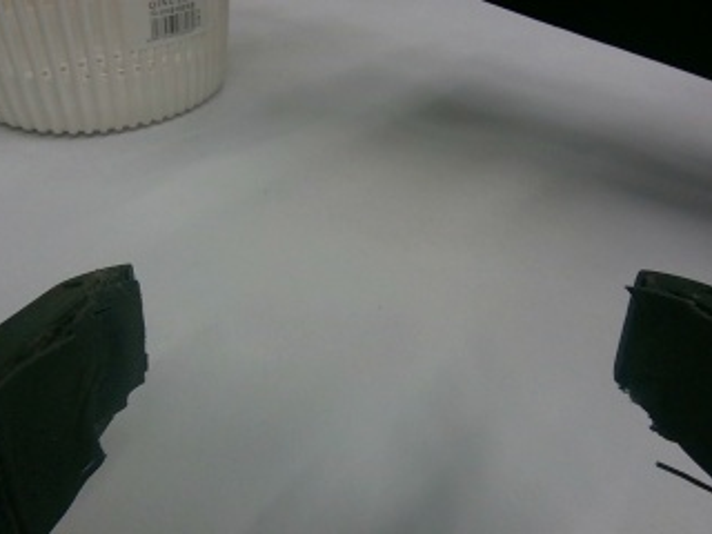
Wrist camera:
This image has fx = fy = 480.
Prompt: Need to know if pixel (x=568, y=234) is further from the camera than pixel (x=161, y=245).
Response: yes

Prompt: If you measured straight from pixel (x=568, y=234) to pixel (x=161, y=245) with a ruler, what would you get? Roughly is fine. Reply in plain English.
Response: About 20cm apart.

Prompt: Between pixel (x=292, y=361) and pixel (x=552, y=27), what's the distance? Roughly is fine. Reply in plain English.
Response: roughly 54cm

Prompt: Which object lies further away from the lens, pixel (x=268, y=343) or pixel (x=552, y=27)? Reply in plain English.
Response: Pixel (x=552, y=27) is the farther one.

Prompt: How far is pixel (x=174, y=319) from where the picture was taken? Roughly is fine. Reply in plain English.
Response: Maybe 17cm.

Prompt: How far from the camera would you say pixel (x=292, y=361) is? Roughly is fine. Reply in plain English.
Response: 16cm, roughly.

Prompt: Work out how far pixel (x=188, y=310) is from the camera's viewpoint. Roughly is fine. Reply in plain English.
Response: I'd estimate 17cm.

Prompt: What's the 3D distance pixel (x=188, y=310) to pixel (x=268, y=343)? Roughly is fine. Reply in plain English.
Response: Roughly 3cm.

